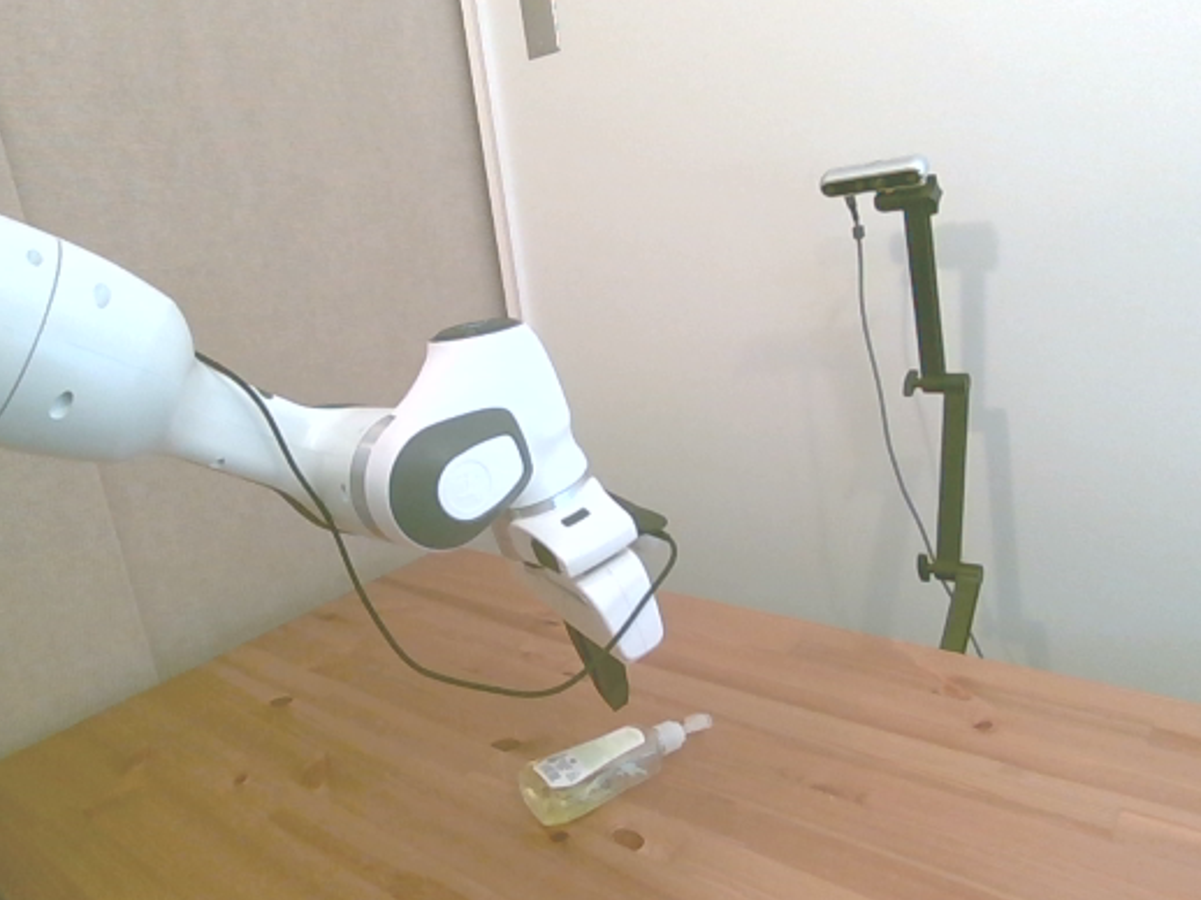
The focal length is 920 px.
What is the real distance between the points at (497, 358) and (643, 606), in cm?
20.3
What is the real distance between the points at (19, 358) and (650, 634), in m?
0.42
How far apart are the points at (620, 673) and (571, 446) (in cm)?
21.0
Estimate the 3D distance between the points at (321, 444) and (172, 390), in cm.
17.4
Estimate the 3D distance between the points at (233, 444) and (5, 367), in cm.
19.7
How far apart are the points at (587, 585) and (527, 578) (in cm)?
15.3
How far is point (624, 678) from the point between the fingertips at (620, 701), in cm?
3.0
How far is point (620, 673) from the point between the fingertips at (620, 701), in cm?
3.7
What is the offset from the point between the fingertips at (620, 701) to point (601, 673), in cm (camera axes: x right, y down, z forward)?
-1.6, -3.2, -3.3
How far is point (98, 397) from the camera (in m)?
0.44
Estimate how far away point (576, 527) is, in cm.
65.5
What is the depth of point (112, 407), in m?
0.45
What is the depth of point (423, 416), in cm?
60.0
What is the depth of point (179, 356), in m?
0.48
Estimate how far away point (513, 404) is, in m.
0.64
